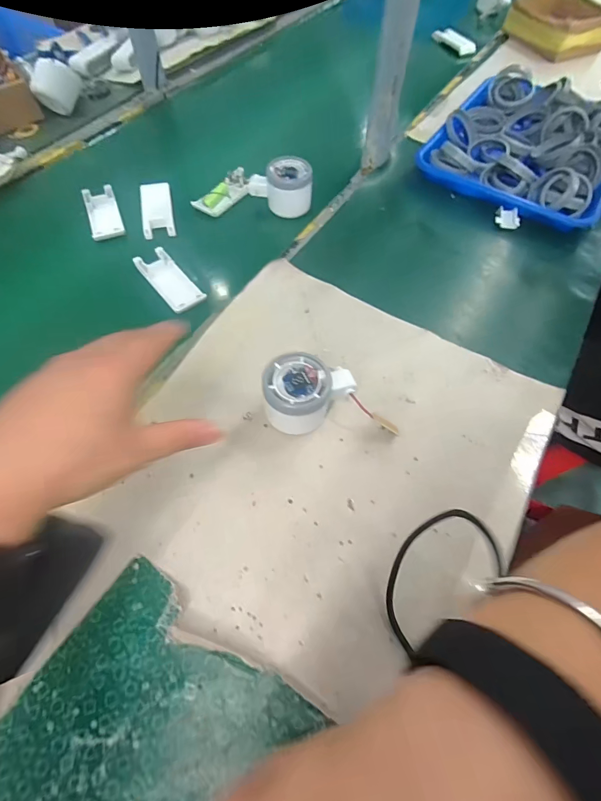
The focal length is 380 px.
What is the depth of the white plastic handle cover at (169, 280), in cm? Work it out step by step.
Edges: (137, 256), (187, 310)
Actual size ≈ 8.7 cm
Apparent size = √((187 − 137)² + (310 − 256)²) = 74 px
Distance = focal length × actual size / apparent size = 380 × 8.7 / 74 = 44.7 cm
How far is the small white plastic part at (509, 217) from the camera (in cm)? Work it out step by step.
Edges: (494, 219), (520, 219)
Actual size ≈ 3.5 cm
Apparent size = 520 − 494 = 26 px
Distance = focal length × actual size / apparent size = 380 × 3.5 / 26 = 51.2 cm
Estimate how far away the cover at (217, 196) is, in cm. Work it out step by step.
Edges: (193, 208), (244, 169)
Actual size ≈ 8.9 cm
Apparent size = √((244 − 193)² + (208 − 169)²) = 64 px
Distance = focal length × actual size / apparent size = 380 × 8.9 / 64 = 52.8 cm
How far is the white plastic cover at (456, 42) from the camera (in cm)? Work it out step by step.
Edges: (436, 30), (474, 54)
Actual size ≈ 9.4 cm
Apparent size = √((474 − 436)² + (54 − 30)²) = 45 px
Distance = focal length × actual size / apparent size = 380 × 9.4 / 45 = 79.4 cm
